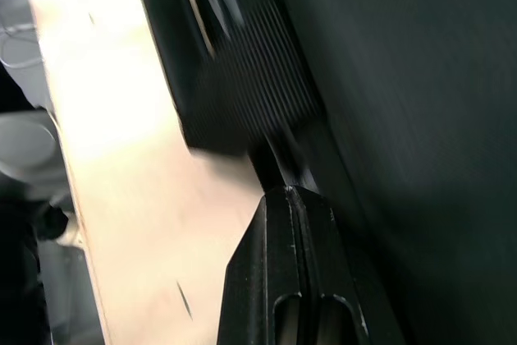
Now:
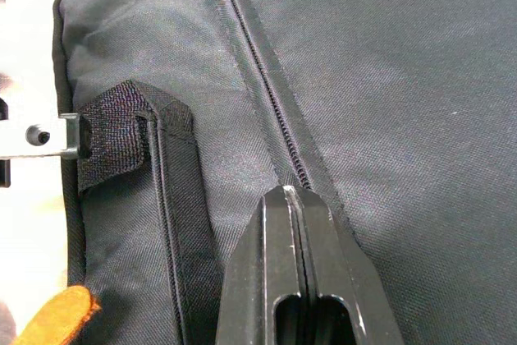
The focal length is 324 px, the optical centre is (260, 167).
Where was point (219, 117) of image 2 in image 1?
out of view
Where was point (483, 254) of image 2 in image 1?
out of view
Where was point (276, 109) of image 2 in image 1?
out of view
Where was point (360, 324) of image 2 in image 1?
on the gripper
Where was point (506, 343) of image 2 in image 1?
out of view
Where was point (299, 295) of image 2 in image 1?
on the gripper
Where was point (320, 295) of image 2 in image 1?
on the gripper
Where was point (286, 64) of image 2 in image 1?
out of view
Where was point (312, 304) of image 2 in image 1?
on the gripper
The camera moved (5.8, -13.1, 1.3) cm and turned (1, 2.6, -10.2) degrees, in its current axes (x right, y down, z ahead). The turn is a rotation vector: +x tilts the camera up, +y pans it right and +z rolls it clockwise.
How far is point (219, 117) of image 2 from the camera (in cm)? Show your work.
Same point in image 1: out of view, so can't triangulate
Estimated depth ≈ 12.4 cm
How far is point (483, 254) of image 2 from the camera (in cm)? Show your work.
Same point in image 1: out of view, so can't triangulate
Estimated depth ≈ 8.9 cm
